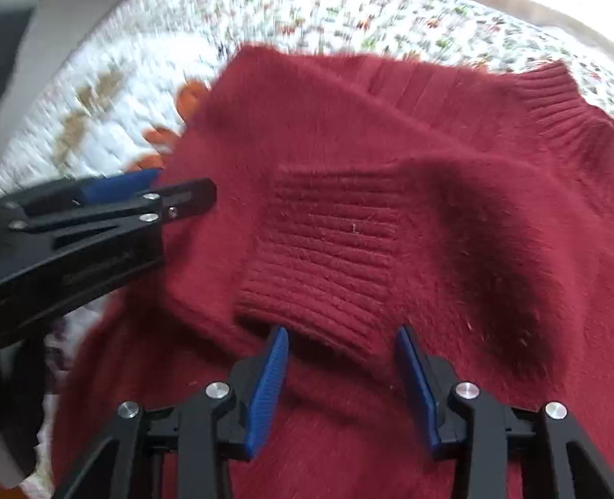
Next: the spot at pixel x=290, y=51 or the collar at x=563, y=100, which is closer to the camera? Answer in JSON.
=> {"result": "collar at x=563, y=100"}
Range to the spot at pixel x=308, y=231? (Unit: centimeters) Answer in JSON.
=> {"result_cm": 14.3}
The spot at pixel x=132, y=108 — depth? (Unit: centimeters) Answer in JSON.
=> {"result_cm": 20.4}
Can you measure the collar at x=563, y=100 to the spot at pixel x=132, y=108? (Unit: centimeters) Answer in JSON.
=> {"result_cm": 31.7}
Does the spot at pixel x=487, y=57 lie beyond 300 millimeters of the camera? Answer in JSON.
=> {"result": false}
